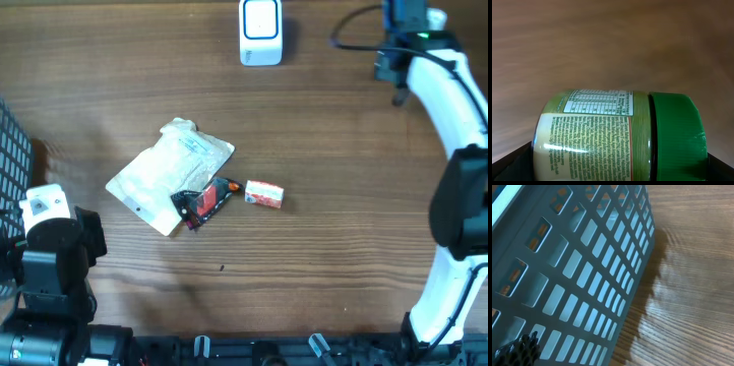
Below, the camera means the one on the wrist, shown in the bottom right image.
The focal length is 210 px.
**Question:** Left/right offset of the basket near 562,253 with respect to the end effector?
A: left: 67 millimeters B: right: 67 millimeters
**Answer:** A

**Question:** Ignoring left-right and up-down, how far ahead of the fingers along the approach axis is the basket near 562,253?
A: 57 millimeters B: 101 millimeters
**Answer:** B

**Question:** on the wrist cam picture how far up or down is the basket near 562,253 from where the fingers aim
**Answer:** up: 7 millimeters

